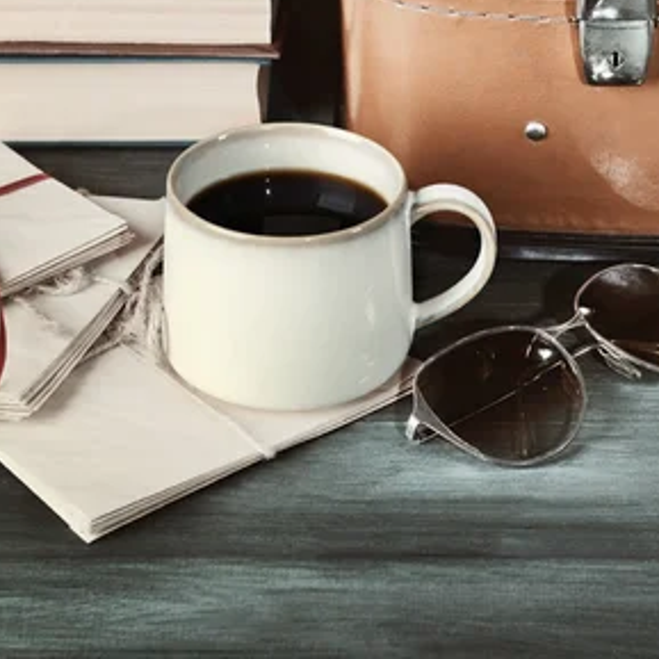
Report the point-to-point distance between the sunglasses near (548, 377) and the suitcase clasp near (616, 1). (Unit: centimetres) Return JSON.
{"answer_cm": 14.5}
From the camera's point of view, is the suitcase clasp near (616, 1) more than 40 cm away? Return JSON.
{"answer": true}
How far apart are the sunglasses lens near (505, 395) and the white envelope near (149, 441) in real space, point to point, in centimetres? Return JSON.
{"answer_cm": 13.4}
